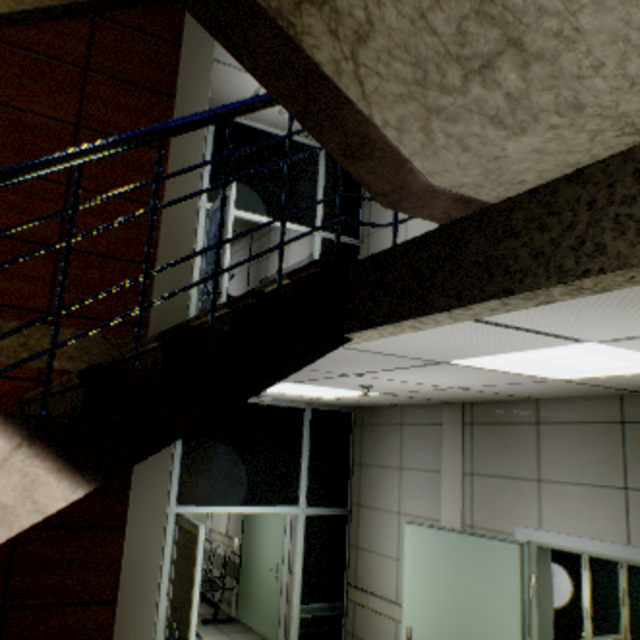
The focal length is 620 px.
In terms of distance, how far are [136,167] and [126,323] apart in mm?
1295

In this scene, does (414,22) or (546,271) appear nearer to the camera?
(414,22)

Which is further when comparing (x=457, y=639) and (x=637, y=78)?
(x=457, y=639)

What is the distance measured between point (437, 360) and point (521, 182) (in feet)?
6.54

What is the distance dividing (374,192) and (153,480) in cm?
349

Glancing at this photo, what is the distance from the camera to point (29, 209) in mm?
4526

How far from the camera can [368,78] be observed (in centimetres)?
158

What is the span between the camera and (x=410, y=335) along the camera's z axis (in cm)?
290

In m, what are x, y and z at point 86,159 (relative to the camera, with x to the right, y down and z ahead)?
(-0.84, -0.58, 2.19)

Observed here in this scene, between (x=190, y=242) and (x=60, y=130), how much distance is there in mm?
1303

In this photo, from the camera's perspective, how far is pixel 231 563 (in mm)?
10464

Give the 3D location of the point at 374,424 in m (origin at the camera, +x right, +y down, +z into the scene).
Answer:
(0.66, 1.27, 7.63)

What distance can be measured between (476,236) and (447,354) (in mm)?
1551

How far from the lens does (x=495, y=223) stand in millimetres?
1861

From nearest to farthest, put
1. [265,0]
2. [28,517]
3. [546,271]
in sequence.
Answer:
[265,0]
[546,271]
[28,517]

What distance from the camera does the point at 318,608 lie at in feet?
24.2

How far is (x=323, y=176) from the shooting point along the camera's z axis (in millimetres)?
8315

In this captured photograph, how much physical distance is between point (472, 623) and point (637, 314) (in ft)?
14.3

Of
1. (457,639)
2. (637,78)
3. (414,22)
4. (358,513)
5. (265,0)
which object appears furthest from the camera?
(358,513)

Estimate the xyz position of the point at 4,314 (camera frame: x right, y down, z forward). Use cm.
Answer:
(-224, -5, 434)

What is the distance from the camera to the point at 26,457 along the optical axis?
1.88 m

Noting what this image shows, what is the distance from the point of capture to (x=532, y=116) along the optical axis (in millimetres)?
1426

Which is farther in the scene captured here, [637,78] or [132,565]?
[132,565]
